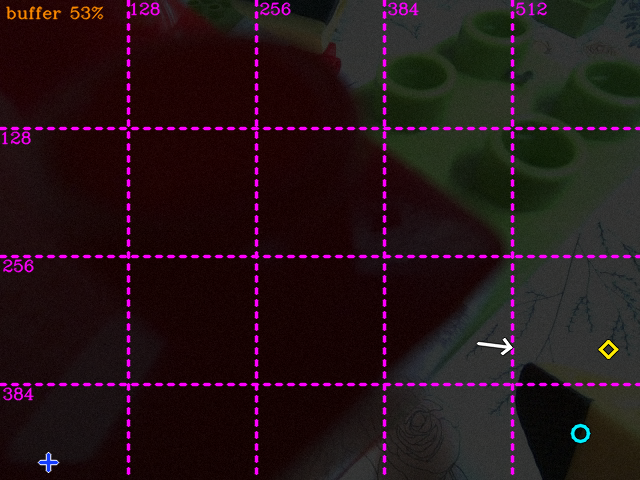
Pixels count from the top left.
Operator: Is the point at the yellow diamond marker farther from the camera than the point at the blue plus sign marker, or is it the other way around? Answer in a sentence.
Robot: Ranking the point at the yellow diamond marker and the point at the blue plus sign marker by depth, the farther comes out as the point at the yellow diamond marker.
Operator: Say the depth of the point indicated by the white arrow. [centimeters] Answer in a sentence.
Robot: The distance from the camera to the point indicated by the white arrow is 13.8 cm.
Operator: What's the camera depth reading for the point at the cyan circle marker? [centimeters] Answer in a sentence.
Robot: The estimated depth of the point at the cyan circle marker from the camera is 7.2 cm.
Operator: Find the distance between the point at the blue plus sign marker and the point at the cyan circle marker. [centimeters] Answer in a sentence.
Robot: The Euclidean distance from the point at the blue plus sign marker to the point at the cyan circle marker measures 9.4 cm.
